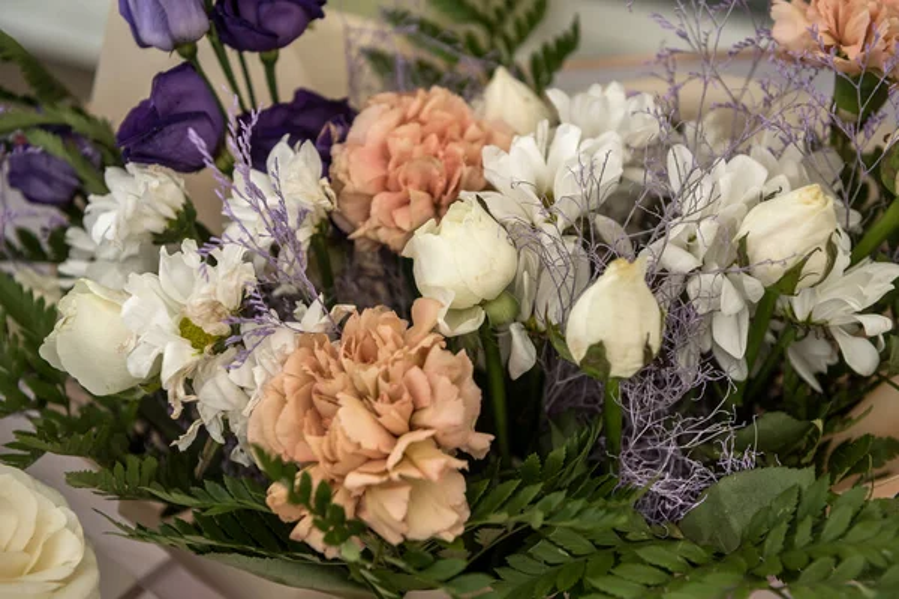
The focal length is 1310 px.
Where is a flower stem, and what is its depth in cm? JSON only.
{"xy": [496, 391], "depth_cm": 43.6}
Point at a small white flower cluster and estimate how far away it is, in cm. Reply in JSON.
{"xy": [123, 225], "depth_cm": 45.2}
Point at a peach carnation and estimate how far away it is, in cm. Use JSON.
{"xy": [378, 426], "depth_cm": 36.9}
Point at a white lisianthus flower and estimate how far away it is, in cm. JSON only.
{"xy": [183, 313], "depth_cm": 41.0}
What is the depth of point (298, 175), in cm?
43.8
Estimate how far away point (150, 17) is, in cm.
46.2
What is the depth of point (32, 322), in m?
0.489
